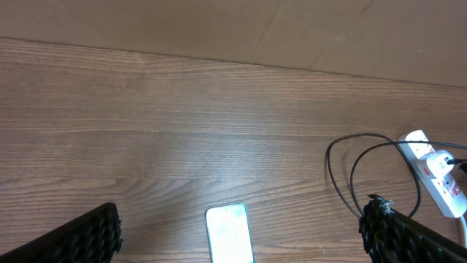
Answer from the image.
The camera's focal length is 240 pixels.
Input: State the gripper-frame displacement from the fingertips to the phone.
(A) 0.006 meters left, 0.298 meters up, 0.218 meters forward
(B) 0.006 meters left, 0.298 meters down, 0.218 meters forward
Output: (B) 0.006 meters left, 0.298 meters down, 0.218 meters forward
